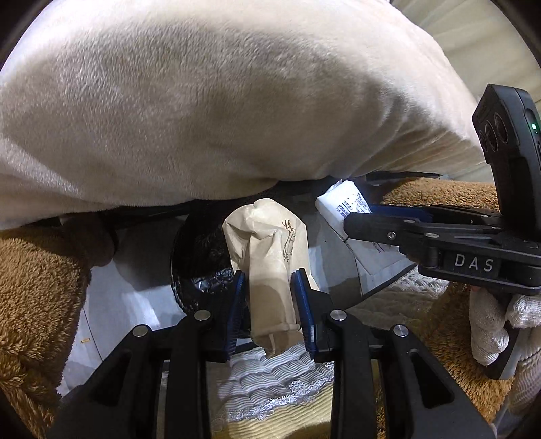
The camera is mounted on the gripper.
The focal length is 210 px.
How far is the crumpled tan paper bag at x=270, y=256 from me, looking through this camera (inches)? It's about 4.3 in away.
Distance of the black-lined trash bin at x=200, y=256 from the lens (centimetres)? The black-lined trash bin at x=200, y=256 sits about 42.7 cm away.
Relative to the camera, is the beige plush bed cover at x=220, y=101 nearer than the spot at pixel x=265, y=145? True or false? true
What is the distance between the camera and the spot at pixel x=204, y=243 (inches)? Maybe 17.3 in.
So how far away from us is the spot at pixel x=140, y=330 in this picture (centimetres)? About 6.0 cm from the camera.
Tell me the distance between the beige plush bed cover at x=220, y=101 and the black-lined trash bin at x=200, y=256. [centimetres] approx 39.2 cm
